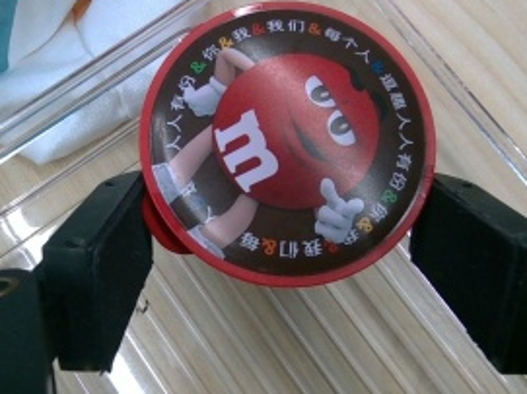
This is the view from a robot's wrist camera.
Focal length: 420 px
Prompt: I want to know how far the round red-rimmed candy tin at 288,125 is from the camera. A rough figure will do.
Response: Somewhere near 0.08 meters.

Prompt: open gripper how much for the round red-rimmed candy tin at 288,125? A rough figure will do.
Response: Probably around 0.06 meters.

